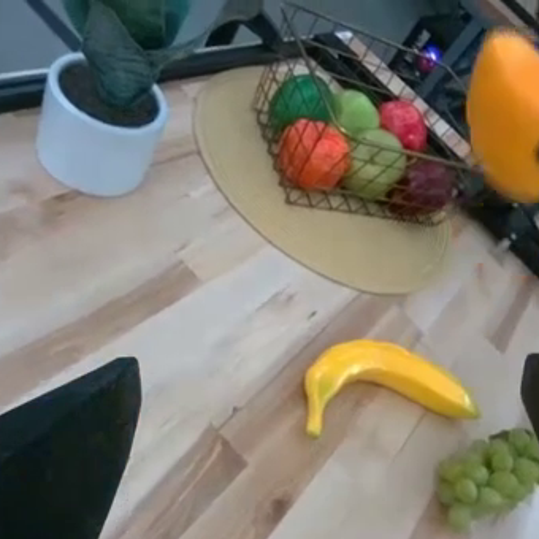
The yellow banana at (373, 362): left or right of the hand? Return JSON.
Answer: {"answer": "right"}
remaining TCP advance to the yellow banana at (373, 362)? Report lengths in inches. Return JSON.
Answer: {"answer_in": 12}
